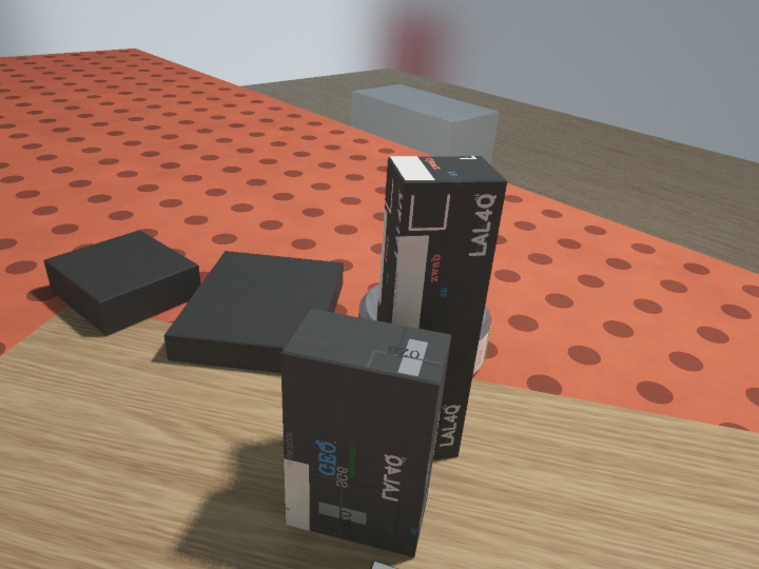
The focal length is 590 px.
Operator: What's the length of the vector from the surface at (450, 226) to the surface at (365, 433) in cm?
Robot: About 8.9cm.
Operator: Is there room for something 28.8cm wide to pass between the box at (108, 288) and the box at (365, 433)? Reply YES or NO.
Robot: NO.
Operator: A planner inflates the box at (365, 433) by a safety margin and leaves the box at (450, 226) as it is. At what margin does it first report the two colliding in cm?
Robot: About 1.4cm.
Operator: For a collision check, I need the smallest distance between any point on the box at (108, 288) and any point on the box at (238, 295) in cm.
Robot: About 0.7cm.
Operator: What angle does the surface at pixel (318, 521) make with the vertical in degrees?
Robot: About 0°.
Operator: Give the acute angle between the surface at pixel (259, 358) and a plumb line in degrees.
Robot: About 0°.
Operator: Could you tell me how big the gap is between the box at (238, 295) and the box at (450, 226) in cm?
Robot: About 5.2cm.
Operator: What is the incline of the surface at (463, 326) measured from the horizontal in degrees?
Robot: About 90°.
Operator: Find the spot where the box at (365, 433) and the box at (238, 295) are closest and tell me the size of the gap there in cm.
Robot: About 7.4cm.
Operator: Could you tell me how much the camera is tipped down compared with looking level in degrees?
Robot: About 30°.
